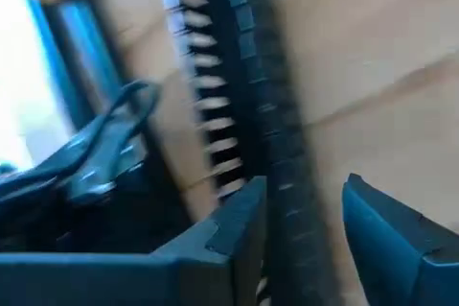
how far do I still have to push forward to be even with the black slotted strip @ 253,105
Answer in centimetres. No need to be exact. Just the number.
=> 10
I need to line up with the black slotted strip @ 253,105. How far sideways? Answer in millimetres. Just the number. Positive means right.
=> -24
